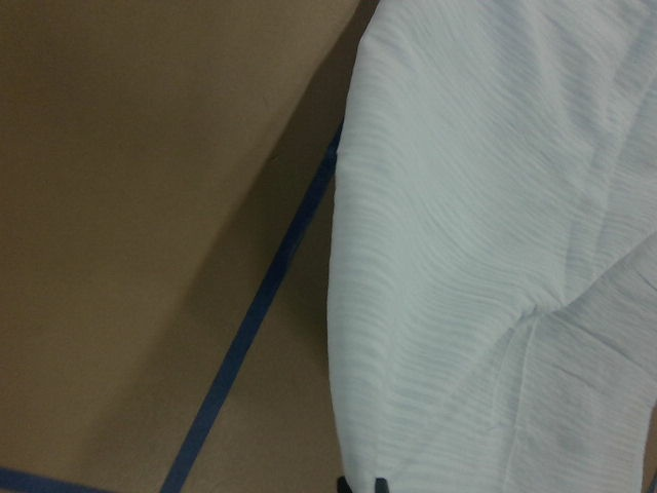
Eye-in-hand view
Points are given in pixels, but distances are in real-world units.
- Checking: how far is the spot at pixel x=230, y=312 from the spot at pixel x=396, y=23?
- ~6.9 inches
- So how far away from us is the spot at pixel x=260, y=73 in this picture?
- Estimated at 9.4 inches.
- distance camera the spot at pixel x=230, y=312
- 9.7 inches from the camera.
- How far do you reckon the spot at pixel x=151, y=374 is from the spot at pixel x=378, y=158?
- 6.0 inches or so.
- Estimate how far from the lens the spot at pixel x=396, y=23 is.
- Its depth is about 10.0 inches.
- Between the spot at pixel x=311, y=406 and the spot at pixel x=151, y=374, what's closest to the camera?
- The closer one is the spot at pixel x=151, y=374.
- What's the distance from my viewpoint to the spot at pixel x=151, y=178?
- 8.8 inches from the camera.
